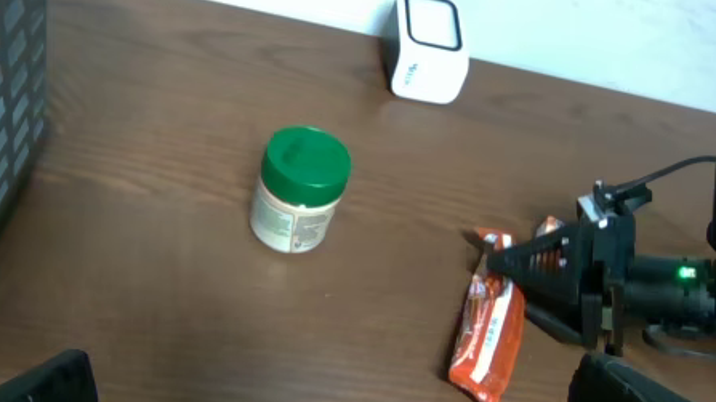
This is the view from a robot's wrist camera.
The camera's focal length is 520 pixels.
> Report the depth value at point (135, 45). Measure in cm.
53.6
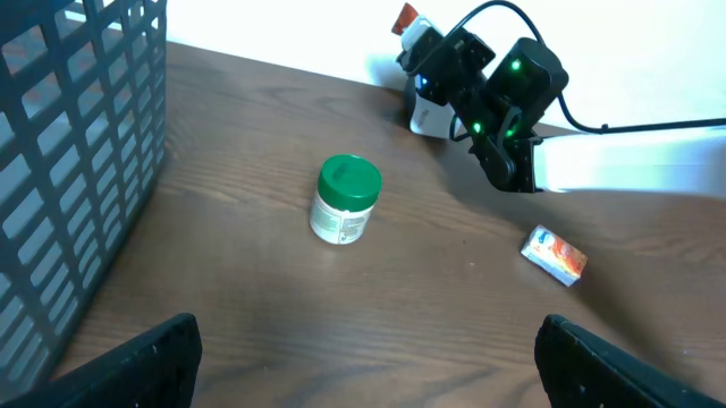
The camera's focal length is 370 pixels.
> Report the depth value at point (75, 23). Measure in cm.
19.6
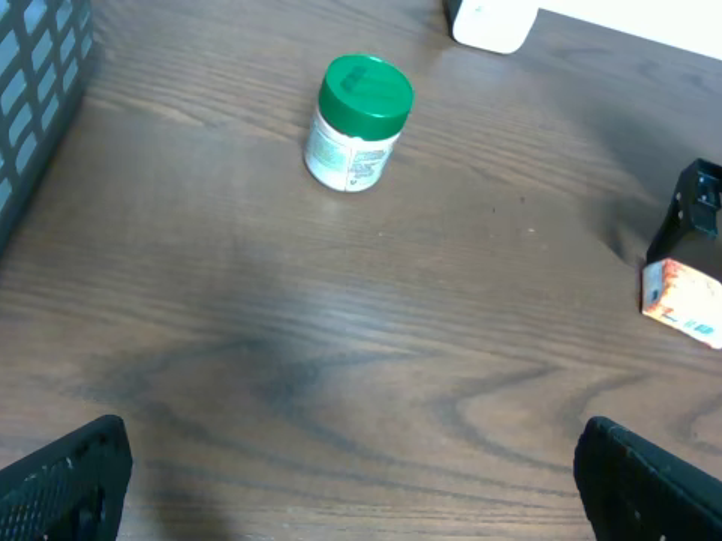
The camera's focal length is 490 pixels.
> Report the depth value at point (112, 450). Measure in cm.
9.0
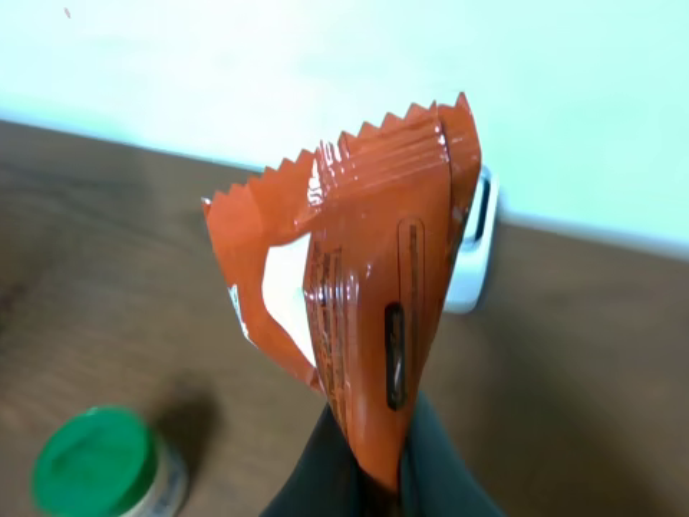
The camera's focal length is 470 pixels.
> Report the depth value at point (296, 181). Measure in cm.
7.3
